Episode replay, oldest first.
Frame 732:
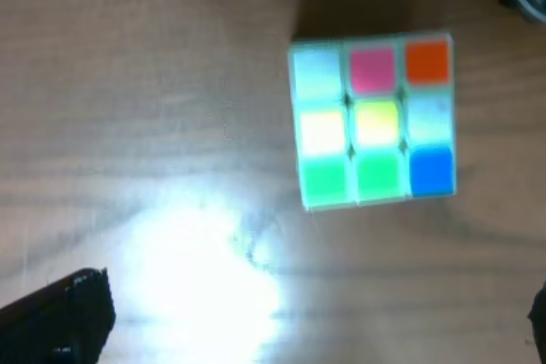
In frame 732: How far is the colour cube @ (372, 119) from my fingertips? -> 76 millimetres.
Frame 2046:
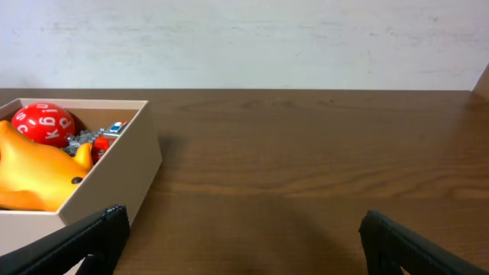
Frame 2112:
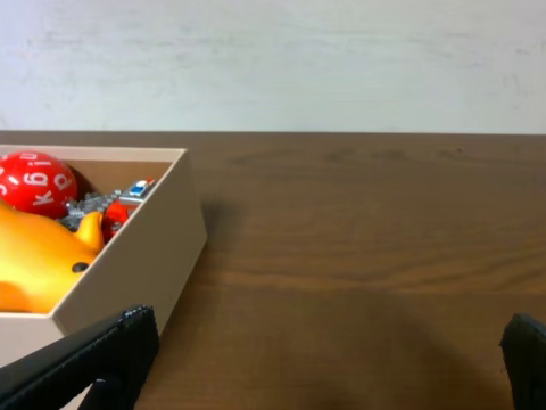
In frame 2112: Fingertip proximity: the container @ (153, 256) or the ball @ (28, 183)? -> The container.
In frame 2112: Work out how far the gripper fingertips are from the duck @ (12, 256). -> 255 millimetres.
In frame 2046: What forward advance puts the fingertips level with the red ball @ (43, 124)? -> 207 millimetres.
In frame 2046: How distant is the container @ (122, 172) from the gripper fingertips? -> 219 millimetres.
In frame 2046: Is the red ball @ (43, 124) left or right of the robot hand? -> Left.
